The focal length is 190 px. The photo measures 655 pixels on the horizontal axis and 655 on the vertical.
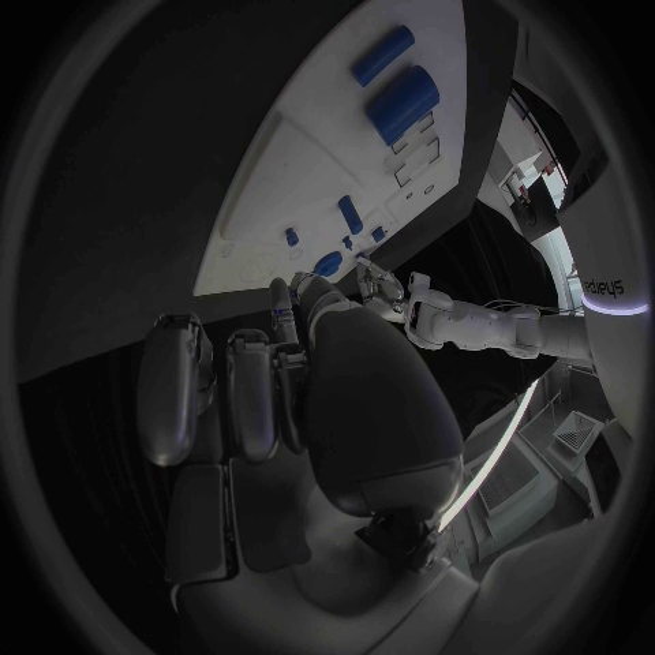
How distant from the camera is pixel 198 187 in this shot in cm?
11.2

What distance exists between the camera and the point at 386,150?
167mm

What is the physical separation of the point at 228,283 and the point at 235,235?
98 mm

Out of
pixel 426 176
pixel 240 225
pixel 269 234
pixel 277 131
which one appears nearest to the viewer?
pixel 277 131

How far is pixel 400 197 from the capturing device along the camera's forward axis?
0.261 m

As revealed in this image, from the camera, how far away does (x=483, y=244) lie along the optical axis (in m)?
0.982

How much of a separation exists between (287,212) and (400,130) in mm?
121

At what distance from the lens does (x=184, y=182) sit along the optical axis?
3.93 inches

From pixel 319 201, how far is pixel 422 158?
0.139 m

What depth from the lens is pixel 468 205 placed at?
0.469 m

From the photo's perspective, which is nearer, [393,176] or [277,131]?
[277,131]

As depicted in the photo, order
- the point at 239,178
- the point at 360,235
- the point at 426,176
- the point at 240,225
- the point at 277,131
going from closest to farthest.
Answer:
the point at 277,131 → the point at 239,178 → the point at 240,225 → the point at 426,176 → the point at 360,235

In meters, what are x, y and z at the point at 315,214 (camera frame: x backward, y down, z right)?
(-0.196, -0.103, -0.008)

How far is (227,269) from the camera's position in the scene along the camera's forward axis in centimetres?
21.0

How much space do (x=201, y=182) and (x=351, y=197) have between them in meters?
0.161

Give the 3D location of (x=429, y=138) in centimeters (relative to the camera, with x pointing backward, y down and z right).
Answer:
(-14.4, -17.0, 11.9)

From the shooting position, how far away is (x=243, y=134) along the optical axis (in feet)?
0.322

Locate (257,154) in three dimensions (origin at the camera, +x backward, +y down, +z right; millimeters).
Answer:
(-106, -100, -48)

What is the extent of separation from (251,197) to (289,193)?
0.120 feet

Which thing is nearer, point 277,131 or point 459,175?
point 277,131

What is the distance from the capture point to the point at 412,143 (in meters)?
0.151

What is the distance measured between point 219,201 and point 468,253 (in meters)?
1.454
